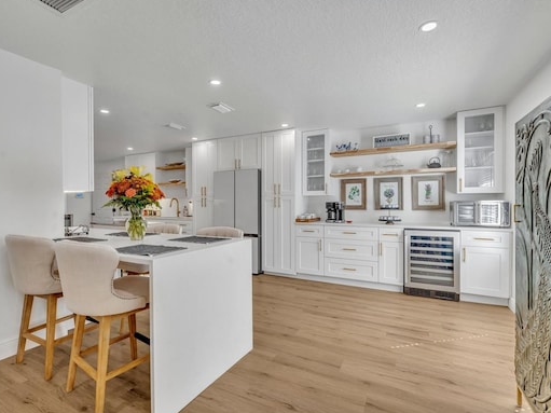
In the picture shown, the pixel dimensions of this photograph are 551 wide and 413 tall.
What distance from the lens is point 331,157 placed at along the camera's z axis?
188 inches

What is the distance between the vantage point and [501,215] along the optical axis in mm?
3484

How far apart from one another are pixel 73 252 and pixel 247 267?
1.23 m

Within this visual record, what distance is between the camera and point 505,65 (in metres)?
2.46

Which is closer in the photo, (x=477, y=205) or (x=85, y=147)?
(x=85, y=147)

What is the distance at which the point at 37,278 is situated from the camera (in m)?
1.86

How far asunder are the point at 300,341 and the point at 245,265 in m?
0.88

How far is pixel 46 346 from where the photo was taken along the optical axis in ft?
6.22

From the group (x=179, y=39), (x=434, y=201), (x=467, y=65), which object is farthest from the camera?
(x=434, y=201)

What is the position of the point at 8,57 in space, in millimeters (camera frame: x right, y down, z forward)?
(-2121, -1179, 2128)

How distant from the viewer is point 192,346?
5.64 ft

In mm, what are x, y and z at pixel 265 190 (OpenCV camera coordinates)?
(-181, -284, 4858)

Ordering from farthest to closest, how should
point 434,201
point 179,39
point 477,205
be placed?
point 434,201
point 477,205
point 179,39

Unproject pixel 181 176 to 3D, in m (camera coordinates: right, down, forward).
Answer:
(-2.23, -0.72, 6.51)

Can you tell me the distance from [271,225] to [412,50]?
10.7 ft

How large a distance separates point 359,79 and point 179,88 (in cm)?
180

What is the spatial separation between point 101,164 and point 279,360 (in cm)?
786

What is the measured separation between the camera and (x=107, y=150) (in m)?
6.06

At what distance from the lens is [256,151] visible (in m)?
4.91

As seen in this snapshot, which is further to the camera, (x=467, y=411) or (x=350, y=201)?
(x=350, y=201)

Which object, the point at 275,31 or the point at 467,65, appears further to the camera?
the point at 467,65

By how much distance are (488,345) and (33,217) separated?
4.06 m

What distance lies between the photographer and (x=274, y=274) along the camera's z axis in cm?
483
